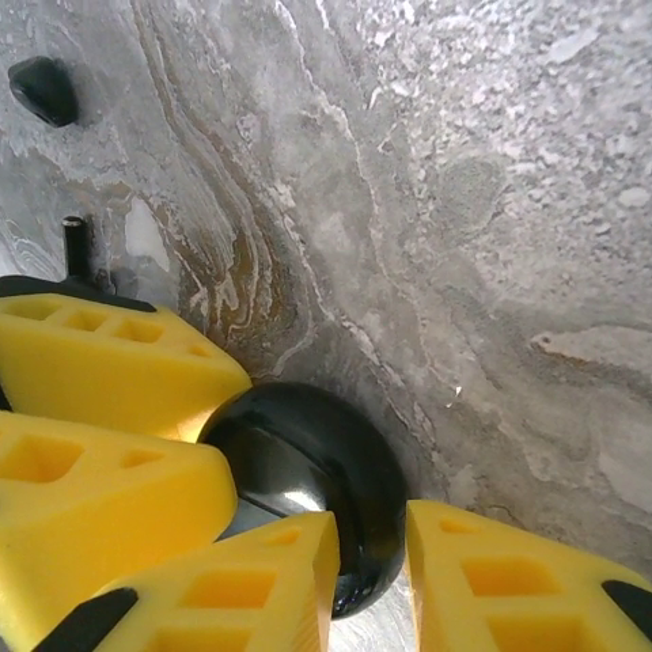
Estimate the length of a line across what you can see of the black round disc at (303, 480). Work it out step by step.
True size ≈ 4.7 cm
Endpoints: (215, 413), (402, 557)
Size in pixels = √((402 − 215)² + (557 − 413)²) = 236 px
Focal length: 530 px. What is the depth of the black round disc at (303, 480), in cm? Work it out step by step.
Depth = focal length × true size ÷ size in pixels = 530 × 4.7 ÷ 236 = 10.6 cm
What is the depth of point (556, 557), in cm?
6.9
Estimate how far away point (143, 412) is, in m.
0.12
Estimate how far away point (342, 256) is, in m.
0.10
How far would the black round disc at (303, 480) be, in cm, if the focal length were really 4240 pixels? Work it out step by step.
Depth = focal length × true size ÷ size in pixels = 4240 × 4.7 ÷ 236 = 84.4 cm
